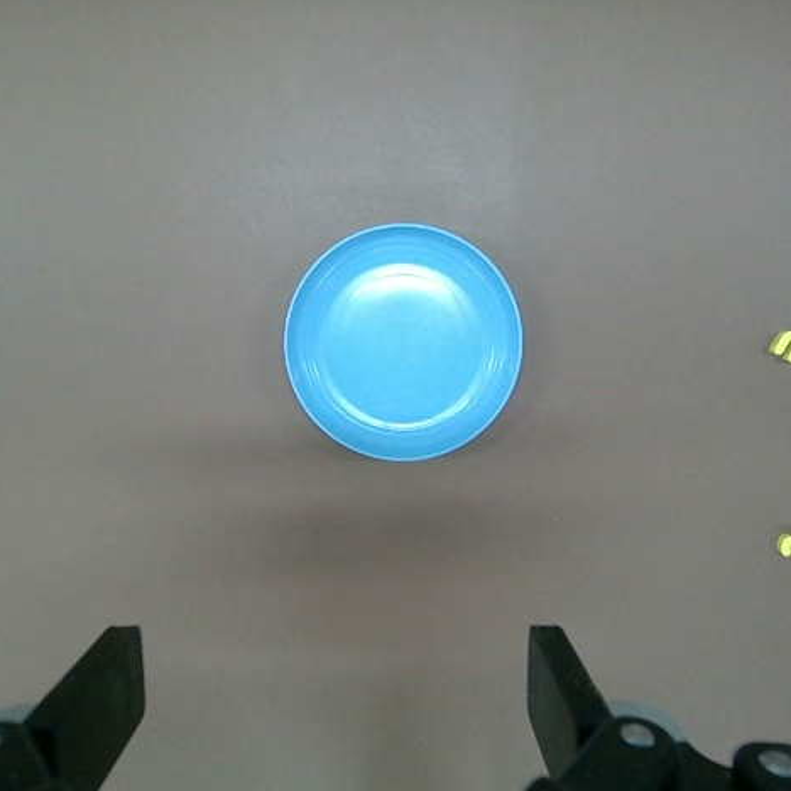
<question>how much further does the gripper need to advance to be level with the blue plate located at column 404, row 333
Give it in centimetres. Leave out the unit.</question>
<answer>40.4</answer>
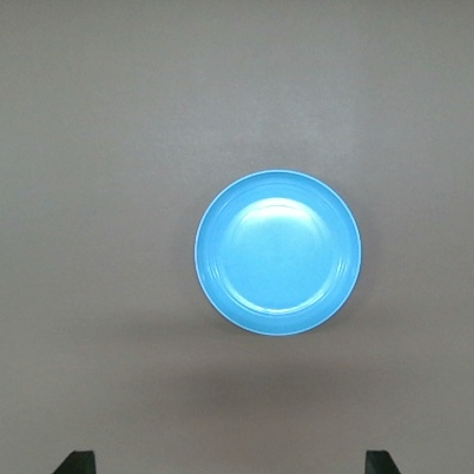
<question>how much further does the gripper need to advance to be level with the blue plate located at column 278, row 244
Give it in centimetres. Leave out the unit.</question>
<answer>40.4</answer>
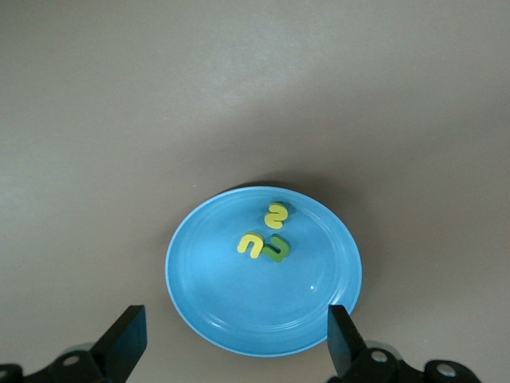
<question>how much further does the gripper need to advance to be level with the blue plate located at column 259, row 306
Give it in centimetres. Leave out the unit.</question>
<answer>17.0</answer>
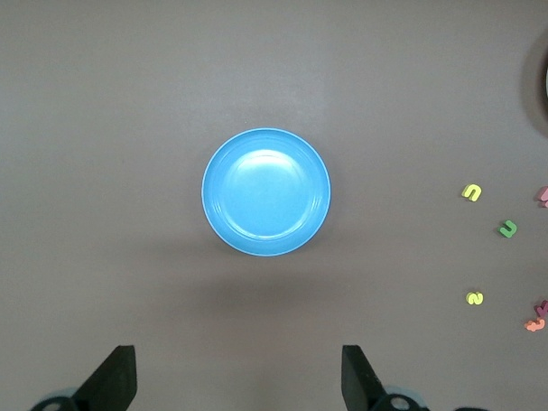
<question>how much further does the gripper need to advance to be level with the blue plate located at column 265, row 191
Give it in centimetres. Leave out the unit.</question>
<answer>39.9</answer>
